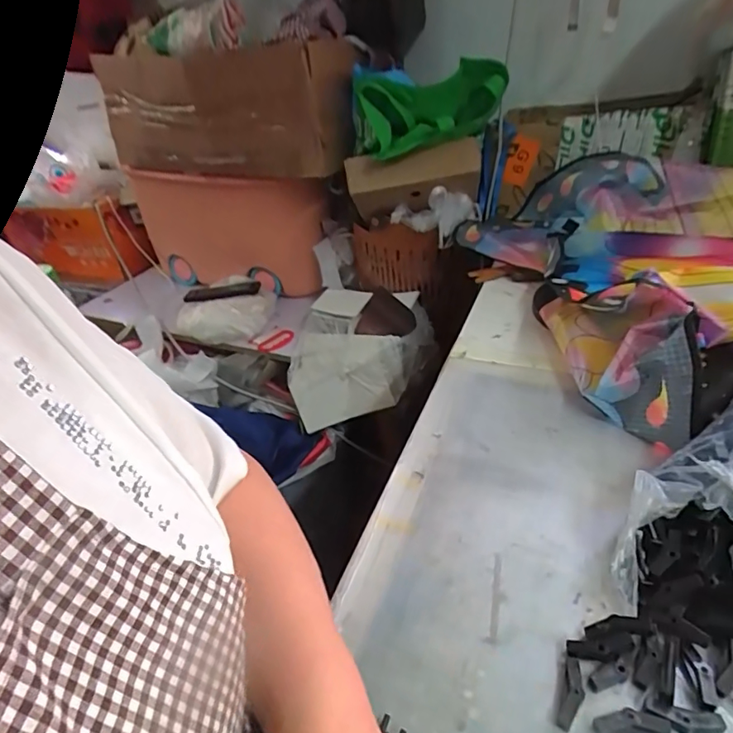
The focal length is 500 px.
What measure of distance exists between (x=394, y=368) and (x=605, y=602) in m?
0.627

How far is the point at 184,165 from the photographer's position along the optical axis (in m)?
1.013

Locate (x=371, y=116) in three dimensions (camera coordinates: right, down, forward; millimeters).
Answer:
(9, -434, 874)

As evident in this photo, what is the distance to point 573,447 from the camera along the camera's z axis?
0.483 metres

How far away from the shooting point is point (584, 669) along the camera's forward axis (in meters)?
0.319

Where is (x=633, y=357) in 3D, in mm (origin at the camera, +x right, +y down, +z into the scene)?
(248, -8, 469)

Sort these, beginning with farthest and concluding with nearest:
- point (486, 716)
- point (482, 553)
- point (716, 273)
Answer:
point (716, 273), point (482, 553), point (486, 716)

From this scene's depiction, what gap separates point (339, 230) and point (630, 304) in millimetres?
702

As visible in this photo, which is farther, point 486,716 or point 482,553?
point 482,553

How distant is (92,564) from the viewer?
0.191 meters

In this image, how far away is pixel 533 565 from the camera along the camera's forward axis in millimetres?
388

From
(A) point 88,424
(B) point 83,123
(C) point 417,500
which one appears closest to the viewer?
(A) point 88,424

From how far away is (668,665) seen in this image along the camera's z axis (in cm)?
31.0

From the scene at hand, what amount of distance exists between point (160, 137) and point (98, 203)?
0.451m

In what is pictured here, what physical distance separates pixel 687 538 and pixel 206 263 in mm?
1133

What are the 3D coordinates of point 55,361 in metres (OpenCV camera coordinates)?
(-0.136, -0.002, 0.221)

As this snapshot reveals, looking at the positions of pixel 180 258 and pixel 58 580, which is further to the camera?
pixel 180 258

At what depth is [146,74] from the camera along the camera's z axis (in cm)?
94.9

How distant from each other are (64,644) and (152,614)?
0.113 feet

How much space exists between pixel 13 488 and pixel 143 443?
0.239ft

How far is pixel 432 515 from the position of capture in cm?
43.4

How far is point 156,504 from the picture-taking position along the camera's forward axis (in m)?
0.245

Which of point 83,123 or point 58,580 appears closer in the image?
point 58,580
